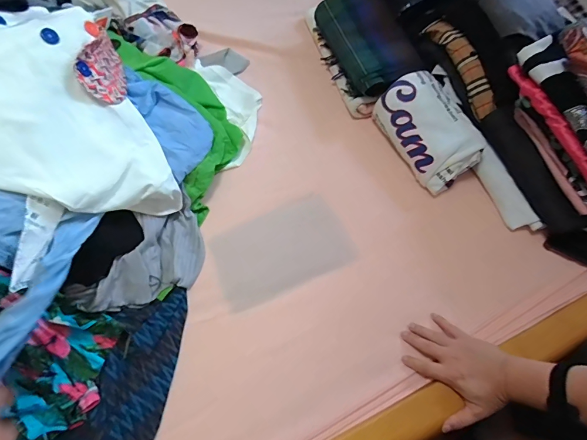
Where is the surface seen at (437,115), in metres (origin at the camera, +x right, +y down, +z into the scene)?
(0.300, -0.218, 0.719)

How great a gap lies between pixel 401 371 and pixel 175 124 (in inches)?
26.02

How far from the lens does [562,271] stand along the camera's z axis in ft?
2.196

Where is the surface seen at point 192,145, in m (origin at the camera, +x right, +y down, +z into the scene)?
(-0.200, -0.149, 0.713)

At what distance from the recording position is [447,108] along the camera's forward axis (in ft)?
2.377

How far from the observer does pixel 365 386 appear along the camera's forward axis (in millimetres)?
703

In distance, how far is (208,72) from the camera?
0.893m

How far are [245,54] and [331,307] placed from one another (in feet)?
2.274

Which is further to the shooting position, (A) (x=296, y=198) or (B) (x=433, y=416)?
(A) (x=296, y=198)

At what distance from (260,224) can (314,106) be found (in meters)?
0.325

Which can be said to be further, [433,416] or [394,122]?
[394,122]

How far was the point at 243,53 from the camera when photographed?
3.129ft

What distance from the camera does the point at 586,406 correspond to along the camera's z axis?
409mm

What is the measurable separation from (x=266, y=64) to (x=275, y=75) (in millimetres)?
55

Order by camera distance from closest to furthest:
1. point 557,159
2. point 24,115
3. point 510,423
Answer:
1. point 24,115
2. point 557,159
3. point 510,423

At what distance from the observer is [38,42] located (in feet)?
1.883

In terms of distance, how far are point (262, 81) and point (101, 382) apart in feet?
2.372

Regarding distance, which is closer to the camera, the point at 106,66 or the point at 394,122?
the point at 106,66

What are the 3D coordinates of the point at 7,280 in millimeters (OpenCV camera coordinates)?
(-409, 85, 532)

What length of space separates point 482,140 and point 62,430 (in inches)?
35.62

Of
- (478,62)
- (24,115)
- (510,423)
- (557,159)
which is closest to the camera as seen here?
(24,115)

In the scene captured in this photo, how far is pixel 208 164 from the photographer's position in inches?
29.00

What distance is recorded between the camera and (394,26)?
831mm
